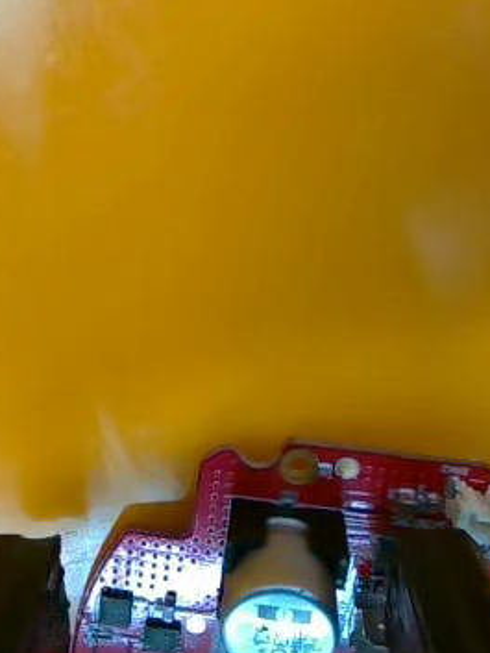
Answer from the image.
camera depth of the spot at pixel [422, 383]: 0.12 m.
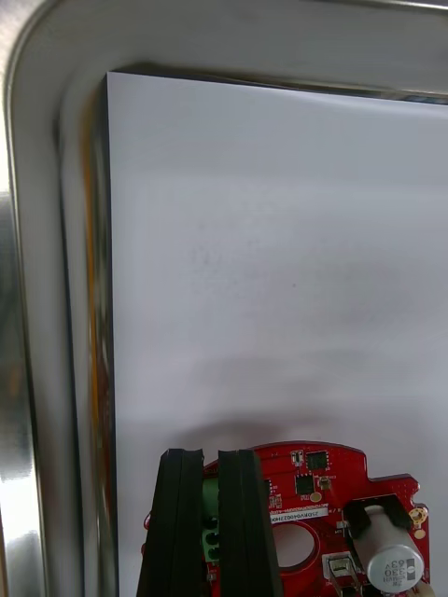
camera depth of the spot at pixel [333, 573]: 0.12 m.
